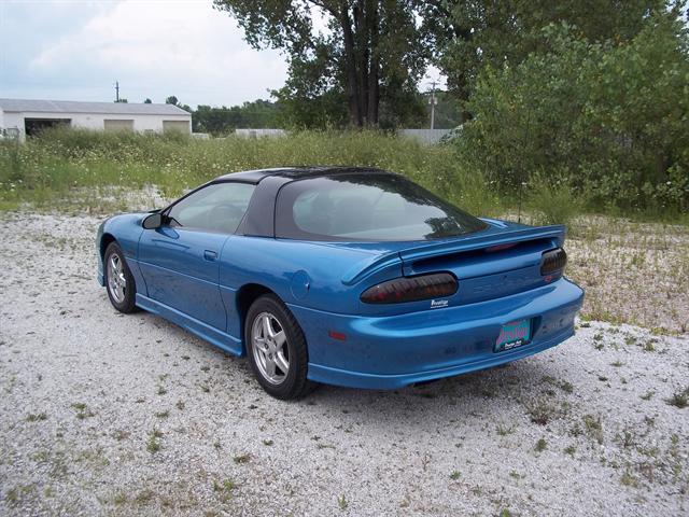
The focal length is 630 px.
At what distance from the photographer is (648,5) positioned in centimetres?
2077

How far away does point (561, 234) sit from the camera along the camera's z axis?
3984mm

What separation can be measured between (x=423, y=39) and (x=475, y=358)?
27.6 m

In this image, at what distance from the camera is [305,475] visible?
306 cm

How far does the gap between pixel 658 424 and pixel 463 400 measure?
1076 mm

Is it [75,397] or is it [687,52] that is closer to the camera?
[75,397]

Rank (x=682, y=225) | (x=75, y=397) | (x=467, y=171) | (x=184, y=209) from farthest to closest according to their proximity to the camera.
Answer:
(x=467, y=171) → (x=682, y=225) → (x=184, y=209) → (x=75, y=397)

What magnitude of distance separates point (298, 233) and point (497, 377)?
1648mm

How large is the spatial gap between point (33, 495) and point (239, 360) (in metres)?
1.88

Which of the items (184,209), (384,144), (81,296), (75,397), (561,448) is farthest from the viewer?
(384,144)

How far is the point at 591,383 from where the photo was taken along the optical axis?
13.4 ft

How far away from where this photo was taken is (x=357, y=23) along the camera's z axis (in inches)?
1190

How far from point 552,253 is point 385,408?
1394 mm

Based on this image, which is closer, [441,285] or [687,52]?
[441,285]

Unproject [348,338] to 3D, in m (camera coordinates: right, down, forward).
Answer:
(0.02, 0.41, 3.27)

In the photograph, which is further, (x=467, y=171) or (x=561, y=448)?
(x=467, y=171)

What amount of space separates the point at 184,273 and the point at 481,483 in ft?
8.54

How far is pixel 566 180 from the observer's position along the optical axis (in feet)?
34.6

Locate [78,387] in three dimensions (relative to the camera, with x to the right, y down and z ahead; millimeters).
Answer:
(-1742, 841, 4137)

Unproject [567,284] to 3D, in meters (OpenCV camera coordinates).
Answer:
(1.43, 0.17, 4.04)

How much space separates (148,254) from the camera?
16.8 ft

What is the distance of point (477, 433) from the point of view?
3.46m

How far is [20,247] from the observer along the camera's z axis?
9.21 m
